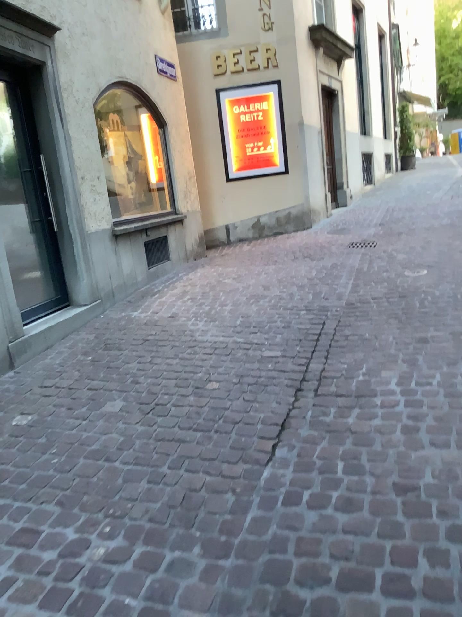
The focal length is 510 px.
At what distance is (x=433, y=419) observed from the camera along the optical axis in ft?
7.64

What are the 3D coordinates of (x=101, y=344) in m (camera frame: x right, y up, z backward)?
(-0.94, -0.31, -3.73)

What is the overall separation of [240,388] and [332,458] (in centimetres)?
84

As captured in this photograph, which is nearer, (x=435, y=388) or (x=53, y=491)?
(x=53, y=491)

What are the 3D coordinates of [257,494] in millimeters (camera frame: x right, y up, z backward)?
(107, -746, -1990)

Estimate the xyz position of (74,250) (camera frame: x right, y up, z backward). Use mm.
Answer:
(-1321, 434, -4359)

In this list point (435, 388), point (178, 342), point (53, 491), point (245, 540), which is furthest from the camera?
point (178, 342)

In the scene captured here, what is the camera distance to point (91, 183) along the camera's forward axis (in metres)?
4.63

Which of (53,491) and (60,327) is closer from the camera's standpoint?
(53,491)

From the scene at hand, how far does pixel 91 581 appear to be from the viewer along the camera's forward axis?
5.32 ft

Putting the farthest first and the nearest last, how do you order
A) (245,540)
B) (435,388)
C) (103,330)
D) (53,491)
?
(103,330), (435,388), (53,491), (245,540)

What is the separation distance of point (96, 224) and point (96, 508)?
318 cm

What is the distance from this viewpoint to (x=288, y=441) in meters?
2.33

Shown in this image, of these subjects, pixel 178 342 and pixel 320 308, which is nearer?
pixel 178 342

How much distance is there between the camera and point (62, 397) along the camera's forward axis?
2902 mm

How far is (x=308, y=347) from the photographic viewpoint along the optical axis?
3.45 m

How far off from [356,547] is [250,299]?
3.14m

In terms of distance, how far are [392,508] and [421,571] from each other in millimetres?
293

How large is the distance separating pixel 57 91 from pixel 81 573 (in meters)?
3.73

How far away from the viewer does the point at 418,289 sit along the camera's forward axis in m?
4.33

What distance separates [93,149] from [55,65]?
0.76 meters

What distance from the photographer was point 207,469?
2.16 m

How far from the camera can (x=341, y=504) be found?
1871 mm
